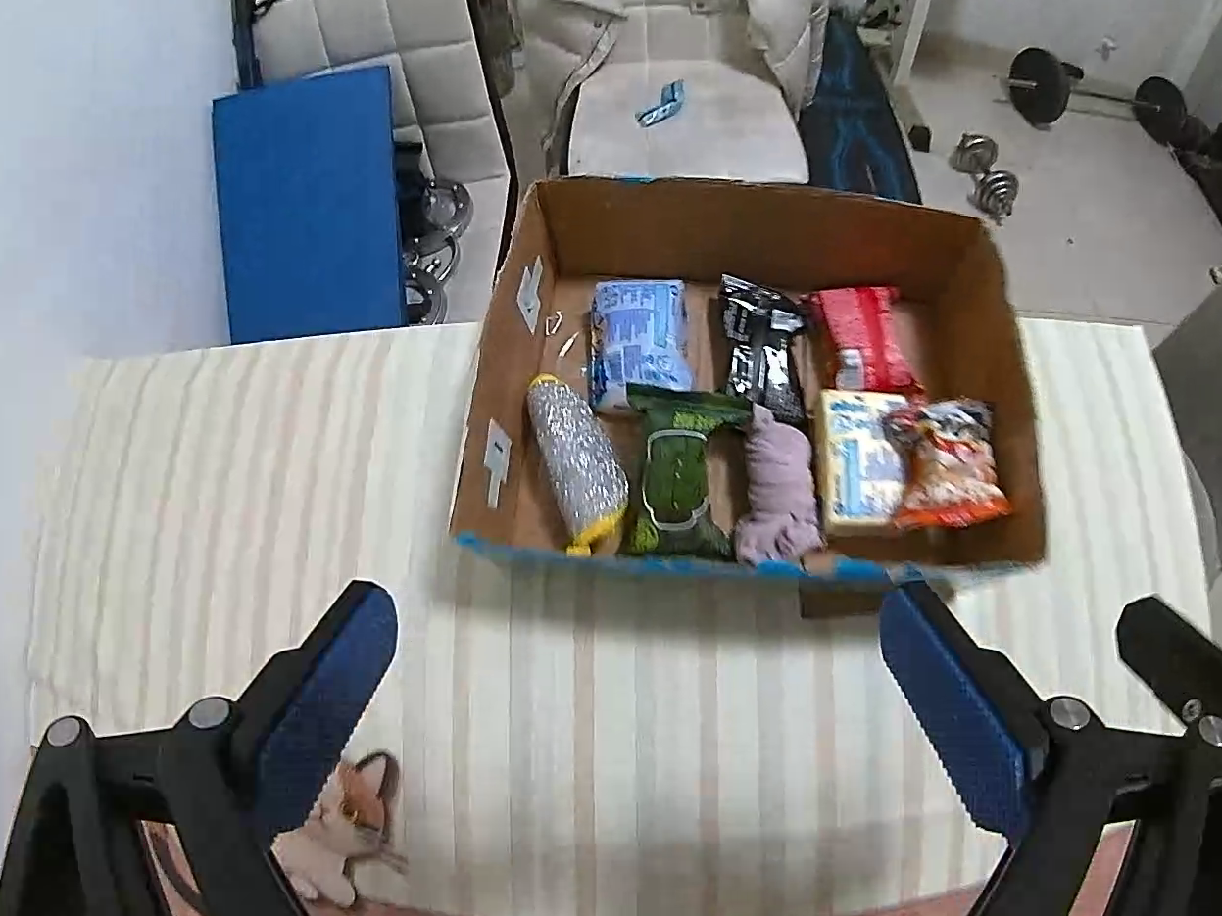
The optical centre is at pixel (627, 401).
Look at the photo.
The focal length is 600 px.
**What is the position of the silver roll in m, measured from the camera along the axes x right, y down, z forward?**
(-0.037, 0.040, 0.377)

